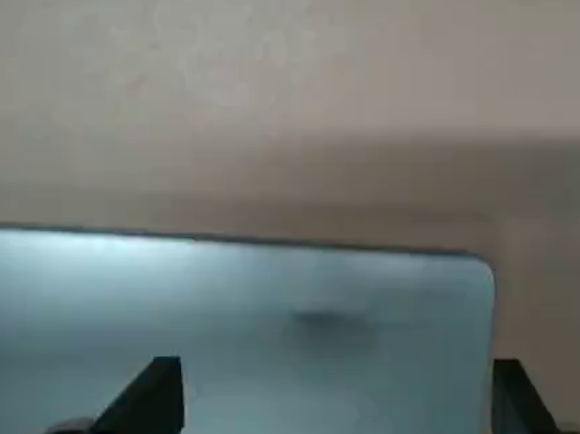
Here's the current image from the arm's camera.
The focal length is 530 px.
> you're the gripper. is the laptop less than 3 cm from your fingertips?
Nope.
